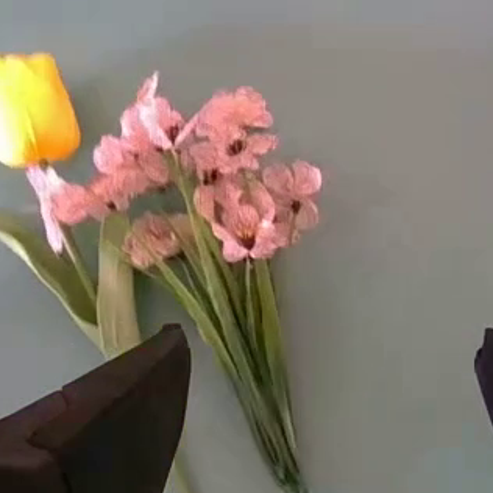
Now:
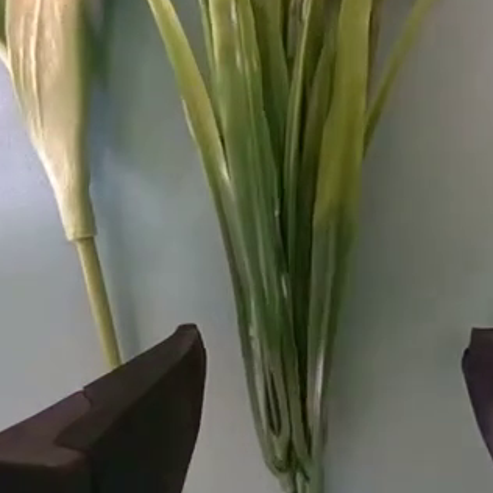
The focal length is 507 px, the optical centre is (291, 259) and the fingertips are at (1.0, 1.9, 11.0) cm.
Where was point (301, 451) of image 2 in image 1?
[294, 472]
